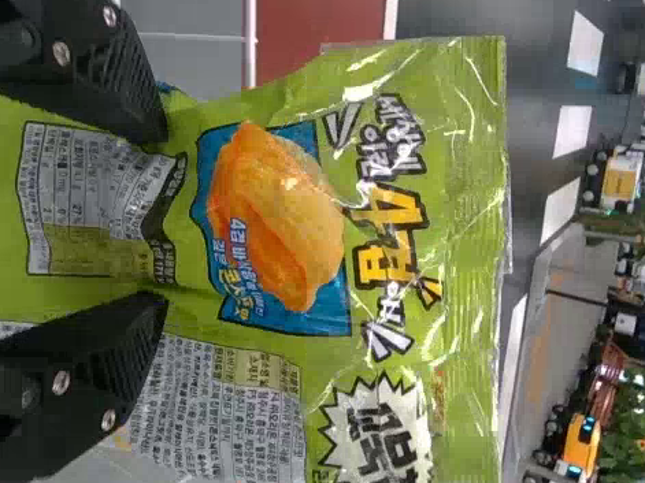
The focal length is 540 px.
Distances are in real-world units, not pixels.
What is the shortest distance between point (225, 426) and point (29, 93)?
0.366 ft

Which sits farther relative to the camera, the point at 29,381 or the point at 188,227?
the point at 188,227

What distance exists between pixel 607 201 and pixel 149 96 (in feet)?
24.012

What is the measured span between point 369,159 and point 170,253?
6.7cm

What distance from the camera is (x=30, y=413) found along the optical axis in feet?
0.393

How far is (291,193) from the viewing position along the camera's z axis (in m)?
0.154

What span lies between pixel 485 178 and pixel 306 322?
69 mm

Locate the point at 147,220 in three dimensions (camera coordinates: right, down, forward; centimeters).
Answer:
(-5.4, -0.7, 17.1)

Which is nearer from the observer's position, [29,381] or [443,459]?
[29,381]

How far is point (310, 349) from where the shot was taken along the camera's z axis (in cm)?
16.6

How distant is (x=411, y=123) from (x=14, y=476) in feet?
0.423

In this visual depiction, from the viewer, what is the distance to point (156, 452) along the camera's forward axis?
181 millimetres

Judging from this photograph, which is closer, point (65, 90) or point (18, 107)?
point (65, 90)

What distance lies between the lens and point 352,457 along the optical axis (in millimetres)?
167

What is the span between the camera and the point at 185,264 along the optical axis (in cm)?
16.8

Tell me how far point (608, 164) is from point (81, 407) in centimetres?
733.5

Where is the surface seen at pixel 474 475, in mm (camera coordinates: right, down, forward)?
(47, 73, 168)

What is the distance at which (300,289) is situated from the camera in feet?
0.525

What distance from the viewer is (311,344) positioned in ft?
0.544

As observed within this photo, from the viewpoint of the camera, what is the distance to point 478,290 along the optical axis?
165 millimetres

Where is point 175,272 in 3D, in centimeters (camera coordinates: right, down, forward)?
(-4.5, 1.0, 17.1)
